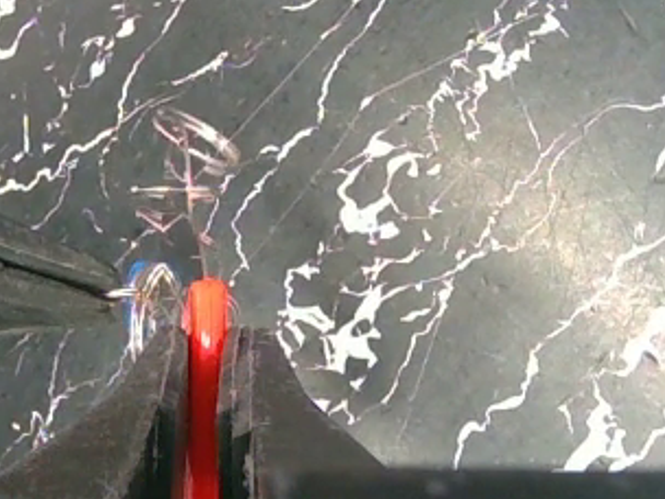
measured depth of point (626, 419): 340 mm
point (502, 123) z distance from camera: 348 mm
farther one between point (359, 300) and point (75, 300): Point (359, 300)
point (495, 449) camera range: 348 mm
estimated depth of point (202, 1): 369 mm
point (541, 401) camera depth: 345 mm
